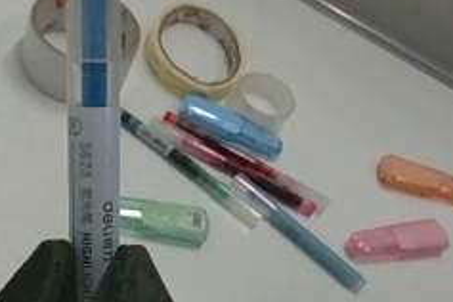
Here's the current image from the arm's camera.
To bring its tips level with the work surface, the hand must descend 29.1 centimeters.
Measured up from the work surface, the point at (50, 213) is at 0.0 centimeters.
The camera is 41.8 centimeters above the work surface.
